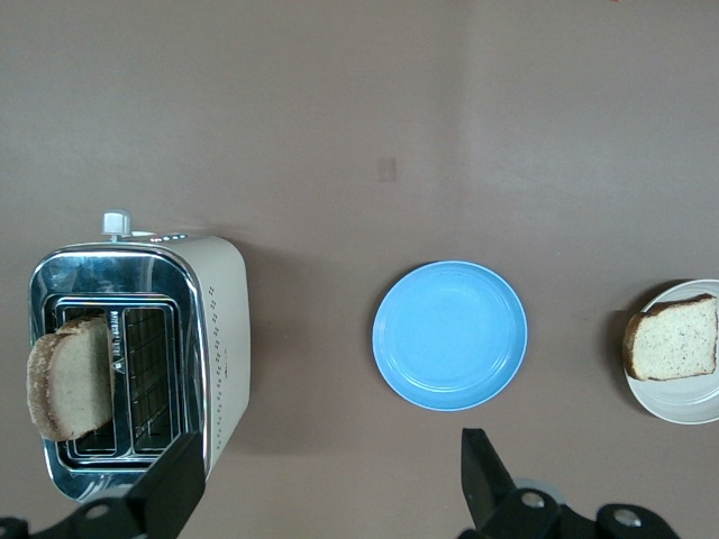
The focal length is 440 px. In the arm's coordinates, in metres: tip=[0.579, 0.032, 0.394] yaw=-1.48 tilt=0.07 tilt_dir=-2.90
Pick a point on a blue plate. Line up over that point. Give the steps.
Blue plate: at (451, 322)
Going straight down, the gripper lands at: (351, 272)
Gap right in the image ~ 0.127 m
Gap up in the image ~ -0.068 m
Image right, in the arm's axes = (cos(yaw), sin(yaw)) = (cos(-1.48), sin(-1.48)) = (0.091, -0.996)
Image up, in the arm's axes = (-sin(yaw), cos(yaw)) = (0.996, 0.091)
Move = gap right * image right + gap up * image up = 0.127 * (0.091, -0.996) + (-0.068) * (0.996, 0.091) = (-0.056, -0.133) m
Target = tip + move = (0.579, 0.032) + (-0.056, -0.133) = (0.523, -0.101) m
Distance to move = sqrt((-0.056)**2 + (-0.133)**2) = 0.144 m
Lined up already (within 0.02 m)? 0.144 >= 0.02, so no
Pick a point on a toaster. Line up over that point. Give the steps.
Toaster: at (169, 292)
Going straight down, the gripper lands at: (351, 272)
Gap right in the image ~ -0.155 m
Gap up in the image ~ 0.015 m (measured parallel to the ground, though from here the point appears below the landing spot)
Image right, in the arm's axes = (cos(yaw), sin(yaw)) = (cos(-1.48), sin(-1.48)) = (0.091, -0.996)
Image up, in the arm's axes = (-sin(yaw), cos(yaw)) = (0.996, 0.091)
Move = gap right * image right + gap up * image up = -0.155 * (0.091, -0.996) + 0.015 * (0.996, 0.091) = (0.001, 0.156) m
Target = tip + move = (0.579, 0.032) + (0.001, 0.156) = (0.580, 0.188) m
Distance to move = sqrt(0.001**2 + 0.156**2) = 0.156 m
Lined up already (within 0.02 m)? 0.156 >= 0.02, so no
